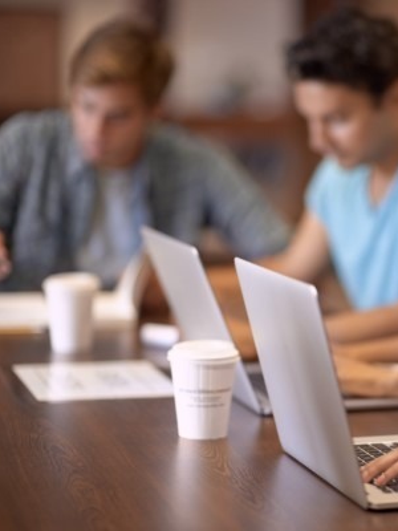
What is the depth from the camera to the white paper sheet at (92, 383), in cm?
285.1
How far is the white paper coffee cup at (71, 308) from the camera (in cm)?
316.8
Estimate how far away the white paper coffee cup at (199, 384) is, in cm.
240.2
